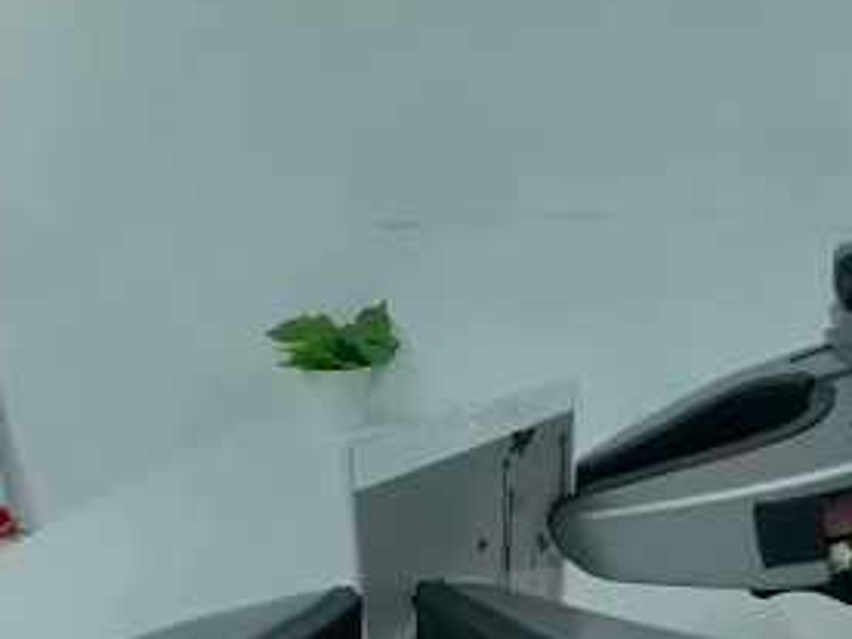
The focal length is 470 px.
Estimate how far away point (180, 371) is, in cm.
81.2
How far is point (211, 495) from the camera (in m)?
0.46
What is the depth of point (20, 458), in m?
0.98
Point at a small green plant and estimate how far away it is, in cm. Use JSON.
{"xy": [313, 344], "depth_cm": 64.5}
